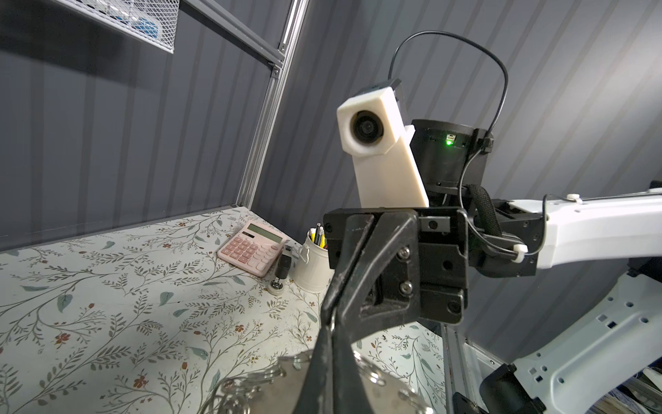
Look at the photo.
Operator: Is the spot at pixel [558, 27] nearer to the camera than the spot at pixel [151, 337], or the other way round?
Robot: The spot at pixel [151, 337].
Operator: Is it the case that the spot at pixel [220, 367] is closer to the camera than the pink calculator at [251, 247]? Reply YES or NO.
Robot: YES.
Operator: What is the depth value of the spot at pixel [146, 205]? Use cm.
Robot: 54.9 centimetres.
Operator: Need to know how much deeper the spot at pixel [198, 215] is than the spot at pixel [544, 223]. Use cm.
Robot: 41.2 centimetres.
